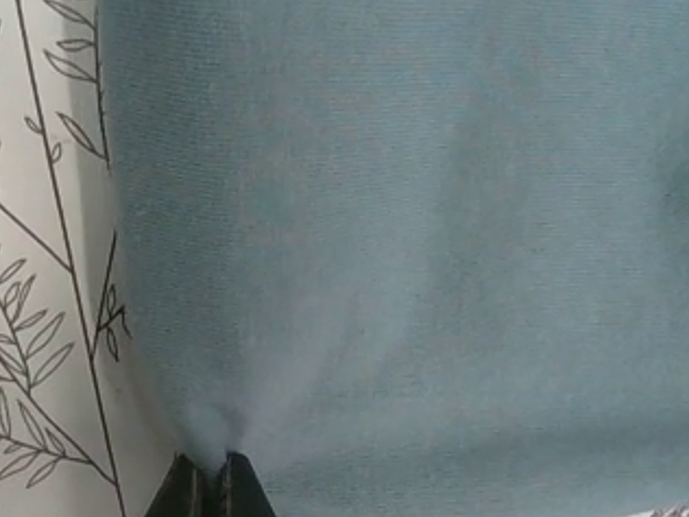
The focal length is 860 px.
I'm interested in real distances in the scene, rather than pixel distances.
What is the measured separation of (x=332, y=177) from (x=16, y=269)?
0.05m

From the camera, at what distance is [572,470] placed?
0.562ft

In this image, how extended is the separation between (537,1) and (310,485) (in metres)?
0.09

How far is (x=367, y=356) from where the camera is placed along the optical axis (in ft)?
0.49

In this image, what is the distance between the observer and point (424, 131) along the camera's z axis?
0.474 ft

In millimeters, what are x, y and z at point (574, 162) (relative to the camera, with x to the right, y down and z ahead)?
(38, -16, 155)

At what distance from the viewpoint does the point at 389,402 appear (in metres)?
0.15

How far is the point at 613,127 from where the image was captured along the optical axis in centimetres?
15.6

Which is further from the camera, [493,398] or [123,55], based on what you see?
[493,398]

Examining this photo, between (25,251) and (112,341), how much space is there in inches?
0.82

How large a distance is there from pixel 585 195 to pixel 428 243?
0.096 ft

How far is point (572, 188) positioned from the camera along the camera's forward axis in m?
0.16

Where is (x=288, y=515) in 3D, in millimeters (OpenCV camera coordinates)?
(-10, 47, 153)

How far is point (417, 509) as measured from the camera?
6.35 inches

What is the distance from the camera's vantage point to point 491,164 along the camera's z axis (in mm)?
150

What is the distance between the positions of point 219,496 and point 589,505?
87mm

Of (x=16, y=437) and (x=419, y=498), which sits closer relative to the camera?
(x=16, y=437)

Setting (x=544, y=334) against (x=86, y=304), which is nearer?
(x=86, y=304)

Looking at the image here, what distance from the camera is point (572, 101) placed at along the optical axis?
15.2 centimetres

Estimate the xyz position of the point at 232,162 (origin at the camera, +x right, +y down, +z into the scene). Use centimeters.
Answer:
(-1.8, -1.5, 13.6)

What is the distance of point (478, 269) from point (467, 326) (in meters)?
0.01
